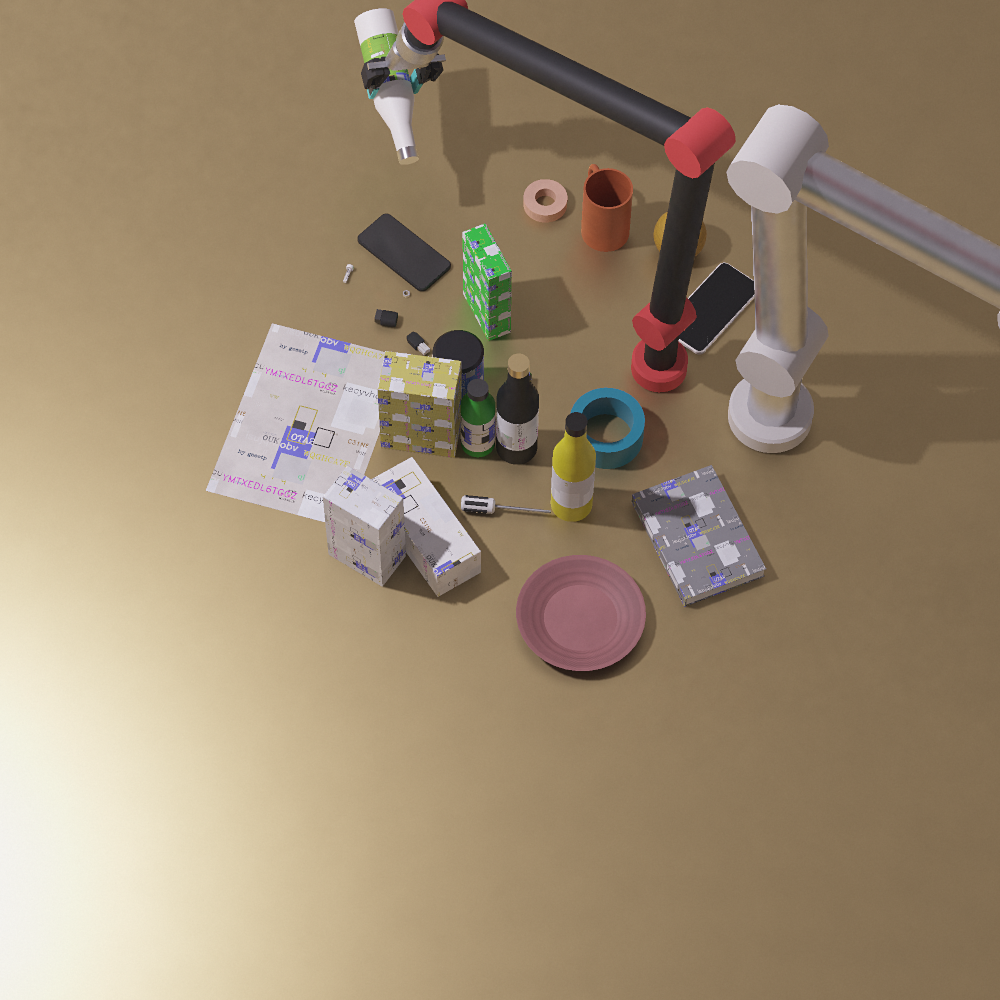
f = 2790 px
Q: I'd like the distance from the camera to the book @ (x=698, y=535). Answer in a sentence.
A: In camera coordinates, the book @ (x=698, y=535) has a depth of 3.95 meters.
Q: Work out how far the book @ (x=698, y=535) is from pixel (x=481, y=710). Answer in a sentence.
A: As the crow flies, the book @ (x=698, y=535) to pixel (x=481, y=710) is 0.40 meters.
Q: is pixel (x=481, y=710) closer than 2 meters to the camera
A: no
